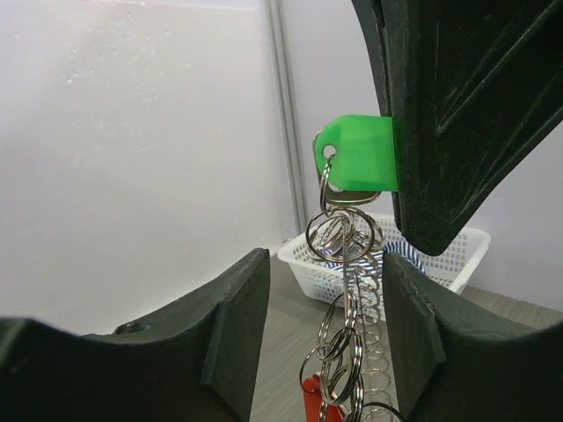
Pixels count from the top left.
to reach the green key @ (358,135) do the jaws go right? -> yes
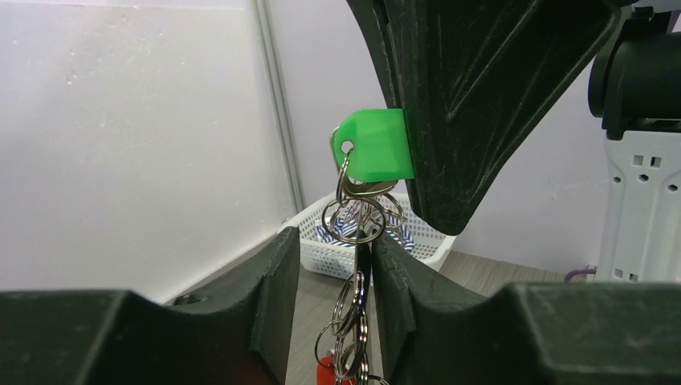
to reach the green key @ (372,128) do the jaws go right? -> yes
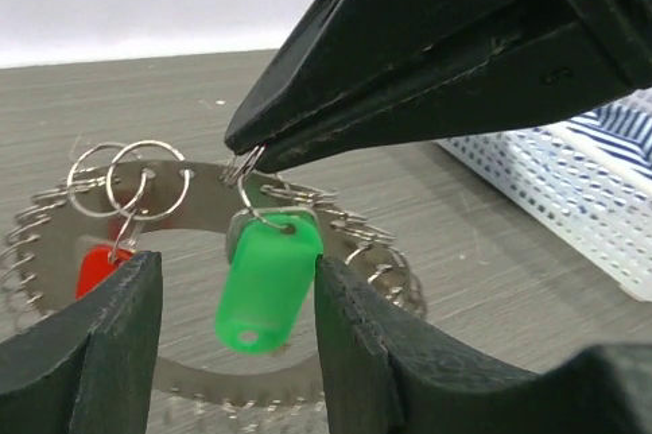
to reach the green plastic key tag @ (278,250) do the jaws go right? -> yes
